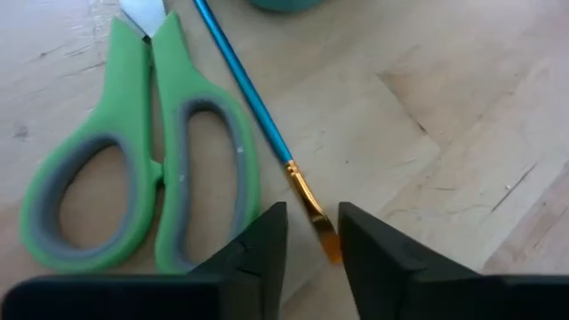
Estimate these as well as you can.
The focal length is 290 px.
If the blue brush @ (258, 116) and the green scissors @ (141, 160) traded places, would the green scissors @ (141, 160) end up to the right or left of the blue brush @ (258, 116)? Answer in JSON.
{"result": "right"}
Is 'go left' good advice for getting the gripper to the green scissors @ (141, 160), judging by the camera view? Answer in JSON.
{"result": "yes"}
